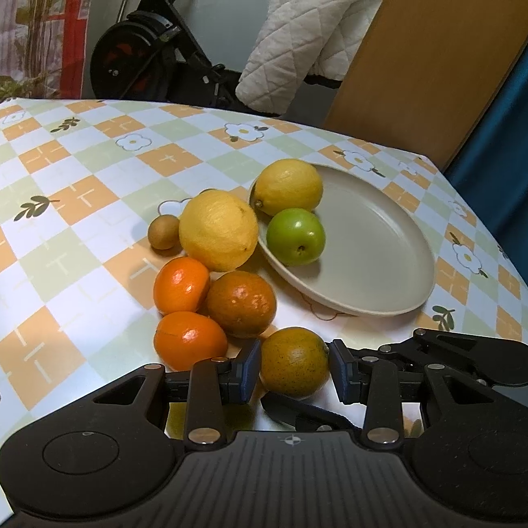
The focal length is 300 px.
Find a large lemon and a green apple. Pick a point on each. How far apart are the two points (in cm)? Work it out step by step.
Large lemon: at (219, 229), depth ≈ 18.8 cm
Green apple: at (296, 238), depth ≈ 22.3 cm
Difference across the image ≈ 4.9 cm
Depth difference = 22.3 − 18.8 = 3.5 cm
Total distance = √(difference across the image² + depth difference²) = √(4.9² + 3.5²) = 6.0 cm
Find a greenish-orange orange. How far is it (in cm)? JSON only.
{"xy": [295, 361], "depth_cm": 15.0}
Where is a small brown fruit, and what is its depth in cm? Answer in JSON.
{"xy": [163, 231], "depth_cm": 20.8}
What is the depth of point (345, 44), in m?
0.63
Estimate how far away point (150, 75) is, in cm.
89.1
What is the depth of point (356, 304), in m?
0.25
